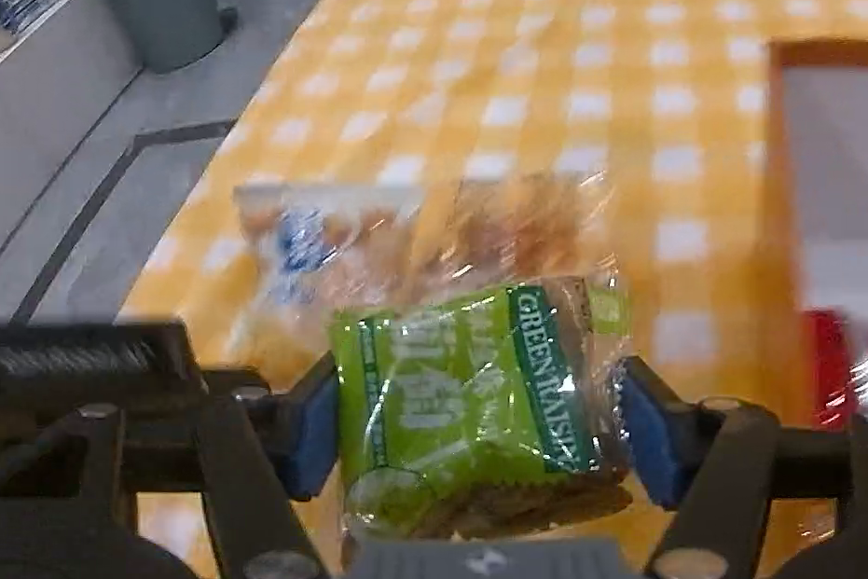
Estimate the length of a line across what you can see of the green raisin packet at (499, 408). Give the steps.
Physical size ≈ 4.7 cm
Edge pixels: (340, 420), (619, 399)
Size in pixels = √((619 − 340)² + (420 − 399)²) = 280 px
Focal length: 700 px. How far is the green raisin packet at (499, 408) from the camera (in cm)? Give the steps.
Distance = focal length × physical size / size in pixels = 700 × 4.7 / 280 = 11.8 cm
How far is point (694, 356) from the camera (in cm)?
28.9
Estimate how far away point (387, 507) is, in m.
0.103
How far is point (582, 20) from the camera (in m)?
0.531
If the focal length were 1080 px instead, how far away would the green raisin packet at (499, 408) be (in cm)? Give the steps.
Distance = focal length × physical size / size in pixels = 1080 × 4.7 / 280 = 18.1 cm
